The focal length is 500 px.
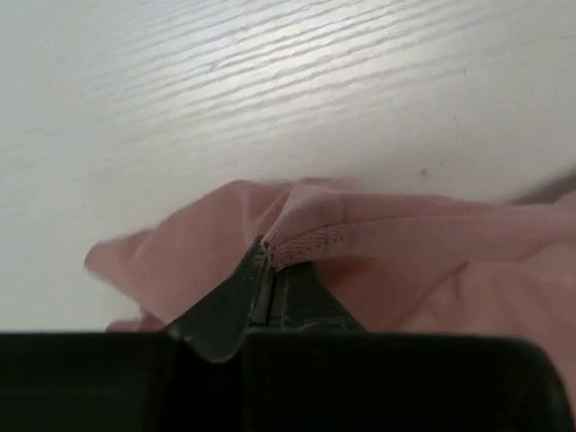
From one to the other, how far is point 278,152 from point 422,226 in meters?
0.070

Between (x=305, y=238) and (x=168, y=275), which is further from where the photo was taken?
(x=168, y=275)

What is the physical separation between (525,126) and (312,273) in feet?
0.462

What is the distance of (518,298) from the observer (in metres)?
0.203

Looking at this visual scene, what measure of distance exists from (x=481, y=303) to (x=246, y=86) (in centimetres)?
13.2

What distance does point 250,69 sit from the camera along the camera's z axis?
0.207 m

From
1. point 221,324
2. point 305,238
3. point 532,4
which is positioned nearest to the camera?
point 221,324

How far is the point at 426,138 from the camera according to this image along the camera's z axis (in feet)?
0.683

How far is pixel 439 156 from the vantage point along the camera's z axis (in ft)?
0.686

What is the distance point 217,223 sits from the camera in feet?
0.698

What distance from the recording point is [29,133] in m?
0.218

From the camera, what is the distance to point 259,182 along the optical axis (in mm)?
215

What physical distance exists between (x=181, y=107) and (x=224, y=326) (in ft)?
0.486

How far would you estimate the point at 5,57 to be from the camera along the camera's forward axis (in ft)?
0.695

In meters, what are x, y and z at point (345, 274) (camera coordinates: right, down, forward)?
(0.023, 0.023, 0.198)

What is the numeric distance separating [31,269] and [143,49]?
11.2cm

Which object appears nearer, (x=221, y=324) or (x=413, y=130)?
(x=221, y=324)

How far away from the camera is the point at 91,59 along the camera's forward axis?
0.689ft

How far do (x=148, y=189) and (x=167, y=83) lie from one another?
0.152 feet

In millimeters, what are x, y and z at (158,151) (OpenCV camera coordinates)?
(-56, -28, 216)

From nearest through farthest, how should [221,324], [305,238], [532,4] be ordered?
[221,324] → [305,238] → [532,4]

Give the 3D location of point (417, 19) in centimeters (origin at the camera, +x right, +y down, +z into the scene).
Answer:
(5.3, -8.0, 19.9)
